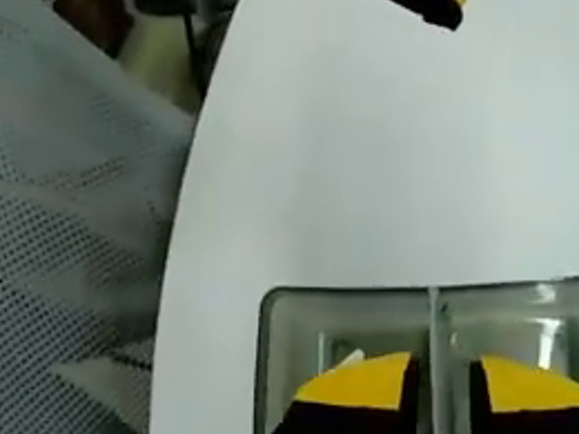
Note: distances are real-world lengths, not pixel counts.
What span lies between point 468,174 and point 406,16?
11.3cm

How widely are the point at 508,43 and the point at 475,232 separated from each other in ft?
0.366

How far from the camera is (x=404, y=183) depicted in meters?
0.209

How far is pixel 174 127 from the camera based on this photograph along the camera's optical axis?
10.62 inches

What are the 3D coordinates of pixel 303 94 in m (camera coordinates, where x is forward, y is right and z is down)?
(0.253, 0.007, -0.066)

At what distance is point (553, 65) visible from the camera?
20.4cm

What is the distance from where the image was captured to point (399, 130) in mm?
222

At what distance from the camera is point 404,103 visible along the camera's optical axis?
22.7cm

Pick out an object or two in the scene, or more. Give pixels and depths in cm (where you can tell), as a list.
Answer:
- box (290, 350): 16.3 cm
- clear divider (437, 326)

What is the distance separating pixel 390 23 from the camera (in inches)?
9.99

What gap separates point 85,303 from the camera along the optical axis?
23.0 centimetres

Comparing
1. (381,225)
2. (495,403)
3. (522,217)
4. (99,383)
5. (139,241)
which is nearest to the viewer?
(495,403)

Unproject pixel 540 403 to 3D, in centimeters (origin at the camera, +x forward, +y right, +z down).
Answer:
(8.4, 4.9, 4.1)

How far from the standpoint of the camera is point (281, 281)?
0.213 m

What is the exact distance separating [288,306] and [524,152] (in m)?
0.126

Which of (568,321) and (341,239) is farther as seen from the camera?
(341,239)

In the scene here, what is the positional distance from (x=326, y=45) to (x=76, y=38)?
0.145 meters

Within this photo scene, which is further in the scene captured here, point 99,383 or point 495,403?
point 99,383
